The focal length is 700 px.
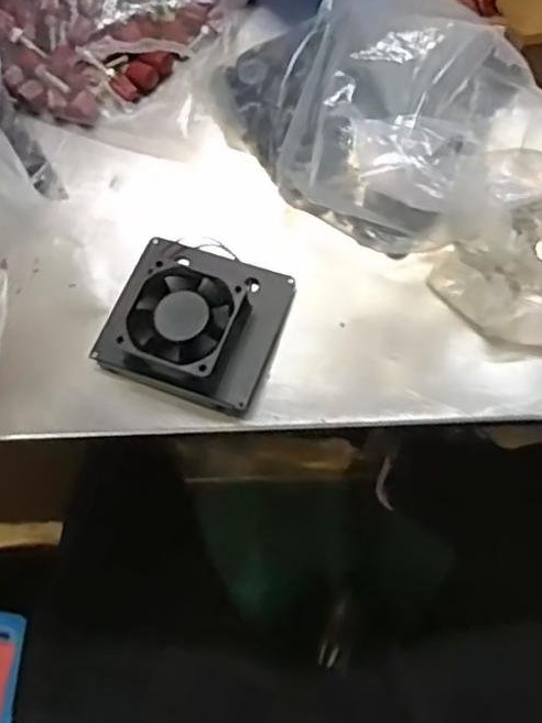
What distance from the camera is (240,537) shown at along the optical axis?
3.556 feet

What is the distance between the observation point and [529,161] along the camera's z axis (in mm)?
361

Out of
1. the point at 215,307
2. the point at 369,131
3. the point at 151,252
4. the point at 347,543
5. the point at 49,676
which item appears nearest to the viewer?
the point at 369,131

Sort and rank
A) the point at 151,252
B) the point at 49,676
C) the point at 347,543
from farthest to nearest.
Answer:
the point at 347,543 → the point at 49,676 → the point at 151,252

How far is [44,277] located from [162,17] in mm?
199

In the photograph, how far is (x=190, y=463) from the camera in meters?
1.08

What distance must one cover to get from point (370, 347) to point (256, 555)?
0.73m

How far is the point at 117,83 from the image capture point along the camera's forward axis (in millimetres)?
459

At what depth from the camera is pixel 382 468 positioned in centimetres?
109.7

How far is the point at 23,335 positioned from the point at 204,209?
0.14 meters

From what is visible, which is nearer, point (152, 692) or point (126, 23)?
point (126, 23)

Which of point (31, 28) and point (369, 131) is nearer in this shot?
point (369, 131)

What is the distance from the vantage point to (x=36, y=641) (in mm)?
641

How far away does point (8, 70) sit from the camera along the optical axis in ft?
1.52

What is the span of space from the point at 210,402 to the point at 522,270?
0.656ft

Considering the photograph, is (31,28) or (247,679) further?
(247,679)

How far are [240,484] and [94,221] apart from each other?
0.68 m

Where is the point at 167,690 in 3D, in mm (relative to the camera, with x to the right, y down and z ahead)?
(-89, 287, 661)

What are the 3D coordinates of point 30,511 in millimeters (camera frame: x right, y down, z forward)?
(-247, 151, 762)

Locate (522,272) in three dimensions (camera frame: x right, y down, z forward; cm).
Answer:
(15.1, -5.4, 40.9)

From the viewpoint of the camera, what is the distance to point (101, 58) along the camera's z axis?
0.46 metres

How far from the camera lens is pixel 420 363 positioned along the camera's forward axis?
1.360 feet

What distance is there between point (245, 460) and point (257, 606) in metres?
0.21
